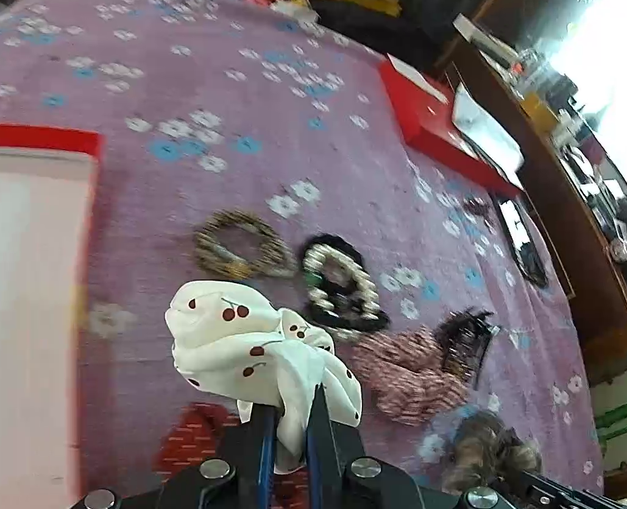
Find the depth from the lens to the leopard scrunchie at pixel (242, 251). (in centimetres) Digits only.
27
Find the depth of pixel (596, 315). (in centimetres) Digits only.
56
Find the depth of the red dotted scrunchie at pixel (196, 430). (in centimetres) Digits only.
16
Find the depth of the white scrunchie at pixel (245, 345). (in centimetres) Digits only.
11
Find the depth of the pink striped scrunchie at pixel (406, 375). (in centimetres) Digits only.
24
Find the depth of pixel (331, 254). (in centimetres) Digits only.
29
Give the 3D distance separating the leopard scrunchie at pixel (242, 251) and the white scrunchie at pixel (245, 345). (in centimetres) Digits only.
17
